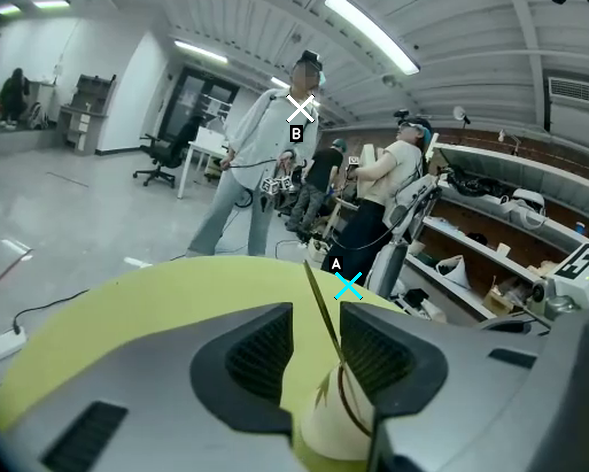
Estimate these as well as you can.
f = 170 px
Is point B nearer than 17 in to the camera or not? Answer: no
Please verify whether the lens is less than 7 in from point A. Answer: no
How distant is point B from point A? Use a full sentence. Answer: Point A and point B are 43.0 in apart.
